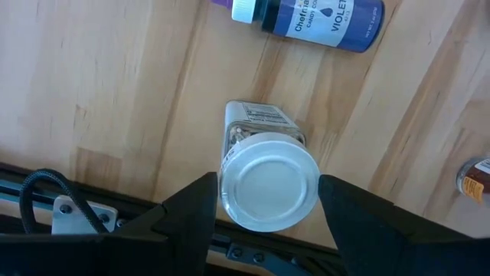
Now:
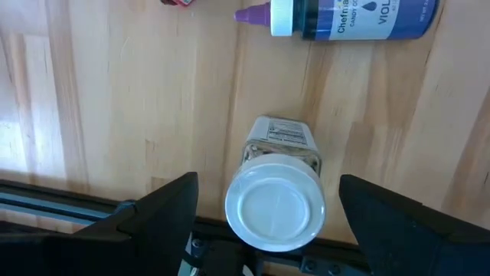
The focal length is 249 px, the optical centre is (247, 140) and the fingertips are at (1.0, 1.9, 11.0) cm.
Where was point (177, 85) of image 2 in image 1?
[122, 49]
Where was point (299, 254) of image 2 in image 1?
[228, 241]
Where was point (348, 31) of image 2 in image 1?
[304, 31]
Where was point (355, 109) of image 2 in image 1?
[300, 107]
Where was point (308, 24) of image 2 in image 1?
[268, 17]
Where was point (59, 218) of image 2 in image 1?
out of view
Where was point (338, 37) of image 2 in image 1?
[295, 35]
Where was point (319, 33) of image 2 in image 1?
[278, 27]
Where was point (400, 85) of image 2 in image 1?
[341, 92]
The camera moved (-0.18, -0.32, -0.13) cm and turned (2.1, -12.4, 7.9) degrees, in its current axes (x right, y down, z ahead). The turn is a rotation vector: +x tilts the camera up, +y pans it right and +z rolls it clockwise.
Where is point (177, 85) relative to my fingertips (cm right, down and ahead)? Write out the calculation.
In image 1: (122, 49)
Lens distortion: small
Without the rotation = (122, 49) rotated by (-2.1, 12.4, -7.9) degrees = (175, 79)
Shift in y = 79 − 85 = -6 px, too small to triangulate
Depth ≈ 18.3 cm
Right of the camera = (x − centre x) × depth / focal length = (177 − 247) × 18.3 / 249 = -5.1 cm
Down from the camera = (y − centre y) × depth / focal length = (85 − 140) × 18.3 / 249 = -4.0 cm
From the fingertips = (right, down, depth) − fingertips = (-5.1, -4.0, 18.3) − (1.0, 1.9, 11.0) = (-6.1, -5.9, 7.3) cm
Would the fingertips close on that exact spot? no
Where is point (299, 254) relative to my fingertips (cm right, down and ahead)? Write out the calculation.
In image 1: (228, 241)
Lens distortion: small
Without the rotation = (228, 241) rotated by (-2.1, 12.4, -7.9) degrees = (297, 251)
Shift in y = 251 − 254 = -3 px, too small to triangulate
Depth ≈ 18.5 cm
Right of the camera = (x − centre x) × depth / focal length = (299 − 247) × 18.5 / 249 = 3.9 cm
Down from the camera = (y − centre y) × depth / focal length = (254 − 140) × 18.5 / 249 = 8.5 cm
From the fingertips = (right, down, depth) − fingertips = (3.9, 8.5, 18.5) − (1.0, 1.9, 11.0) = (2.9, 6.6, 7.5) cm
Would the fingertips close on that exact spot? no
